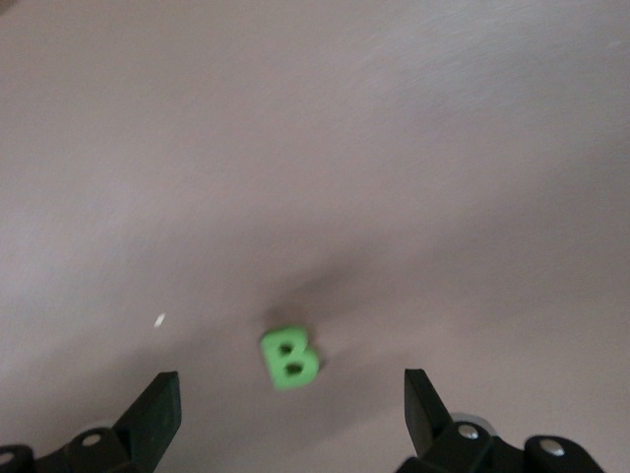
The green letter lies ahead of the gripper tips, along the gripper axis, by 3.2 centimeters.
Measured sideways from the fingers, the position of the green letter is 0.2 centimeters to the left.
